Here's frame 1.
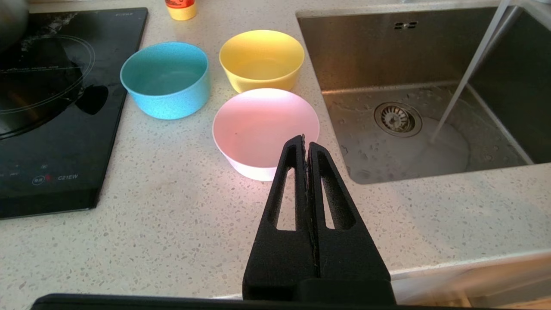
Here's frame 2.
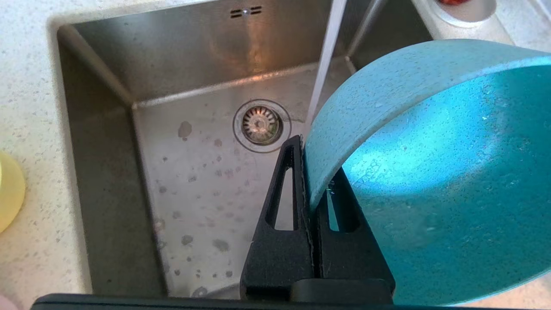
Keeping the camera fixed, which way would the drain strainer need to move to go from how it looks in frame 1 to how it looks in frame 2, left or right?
Left
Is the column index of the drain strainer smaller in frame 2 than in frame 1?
Yes
